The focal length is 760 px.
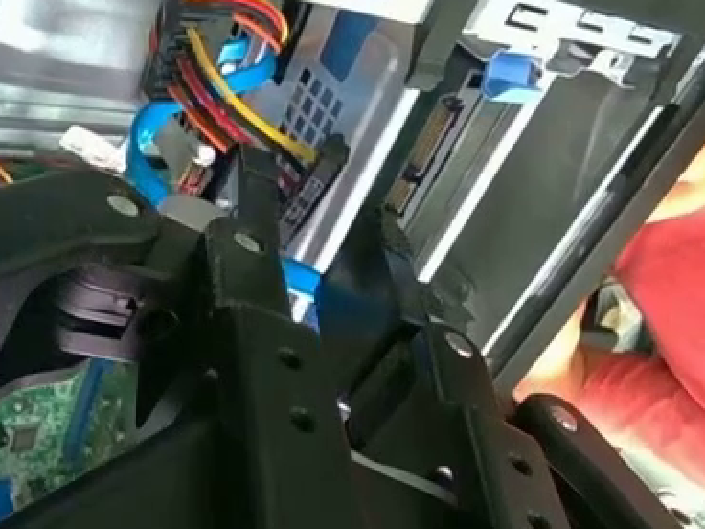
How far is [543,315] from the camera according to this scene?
0.28 meters

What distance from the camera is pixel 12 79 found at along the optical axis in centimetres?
29.1

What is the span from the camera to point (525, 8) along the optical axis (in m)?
0.17

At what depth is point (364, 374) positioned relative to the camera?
0.434 ft

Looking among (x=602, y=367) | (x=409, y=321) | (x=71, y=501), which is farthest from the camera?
(x=602, y=367)

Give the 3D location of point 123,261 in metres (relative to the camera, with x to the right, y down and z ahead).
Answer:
(-0.032, 0.000, 0.103)

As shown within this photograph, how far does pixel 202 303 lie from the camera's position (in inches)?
4.10

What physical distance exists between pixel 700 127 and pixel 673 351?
59.4cm

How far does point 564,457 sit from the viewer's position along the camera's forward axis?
11.3 cm

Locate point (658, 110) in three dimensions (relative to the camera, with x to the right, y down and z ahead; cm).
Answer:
(8.9, -4.5, 23.5)

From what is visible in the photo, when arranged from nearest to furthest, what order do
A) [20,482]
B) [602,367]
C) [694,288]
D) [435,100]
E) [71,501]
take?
[71,501] < [435,100] < [20,482] < [694,288] < [602,367]

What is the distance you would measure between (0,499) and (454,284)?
11.72 inches

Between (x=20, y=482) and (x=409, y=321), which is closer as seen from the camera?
(x=409, y=321)

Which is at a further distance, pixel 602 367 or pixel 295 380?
pixel 602 367

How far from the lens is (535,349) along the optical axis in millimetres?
290

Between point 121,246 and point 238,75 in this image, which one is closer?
point 121,246

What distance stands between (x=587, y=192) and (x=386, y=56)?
0.09 m

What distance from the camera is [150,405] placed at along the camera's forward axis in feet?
0.34

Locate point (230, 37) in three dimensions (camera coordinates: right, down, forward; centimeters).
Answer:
(-3.6, -6.7, 22.2)

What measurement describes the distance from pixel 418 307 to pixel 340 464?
0.06 m

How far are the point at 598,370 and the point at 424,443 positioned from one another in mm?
770

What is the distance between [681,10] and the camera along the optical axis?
0.20 m

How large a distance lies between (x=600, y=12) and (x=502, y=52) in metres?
0.03
